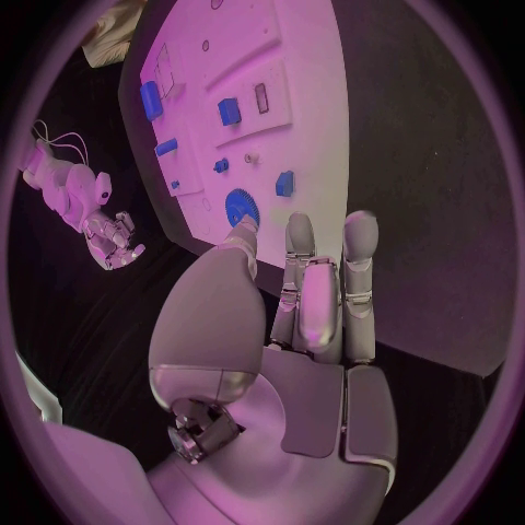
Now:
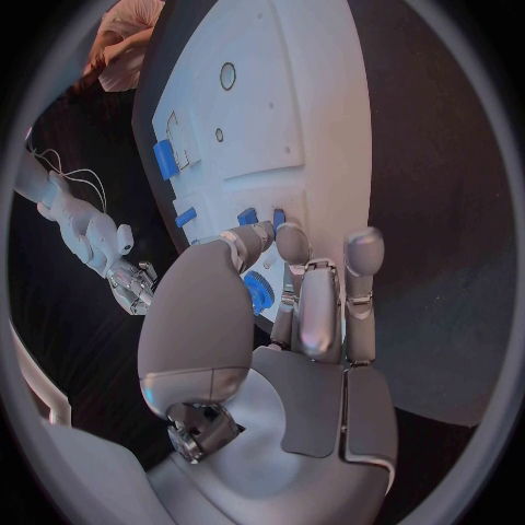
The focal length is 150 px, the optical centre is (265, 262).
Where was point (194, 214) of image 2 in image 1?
[175, 145]
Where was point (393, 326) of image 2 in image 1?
[396, 207]
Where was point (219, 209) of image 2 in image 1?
[200, 124]
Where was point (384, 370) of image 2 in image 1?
[391, 290]
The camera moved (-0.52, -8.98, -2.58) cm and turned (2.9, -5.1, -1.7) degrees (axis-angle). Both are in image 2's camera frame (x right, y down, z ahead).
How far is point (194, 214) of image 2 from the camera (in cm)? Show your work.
Same point in image 1: (175, 145)
Lens distortion: too large to triangulate
Depth ≈ 24.4 cm
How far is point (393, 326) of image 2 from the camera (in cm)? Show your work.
Same point in image 1: (396, 207)
Lens distortion: too large to triangulate
Depth ≈ 12.3 cm
